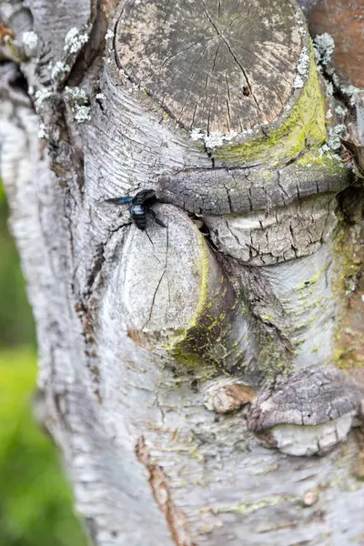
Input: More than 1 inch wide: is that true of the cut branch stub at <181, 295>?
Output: yes
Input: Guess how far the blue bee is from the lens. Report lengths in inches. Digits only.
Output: 14.2
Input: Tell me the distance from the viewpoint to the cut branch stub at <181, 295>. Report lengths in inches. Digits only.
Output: 14.0
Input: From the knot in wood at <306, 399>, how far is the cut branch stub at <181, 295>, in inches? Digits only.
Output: 3.4
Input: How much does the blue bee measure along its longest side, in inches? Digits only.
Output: 1.0
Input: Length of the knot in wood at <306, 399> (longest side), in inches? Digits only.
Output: 2.1
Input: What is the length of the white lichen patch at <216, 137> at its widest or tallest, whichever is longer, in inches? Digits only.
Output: 1.0
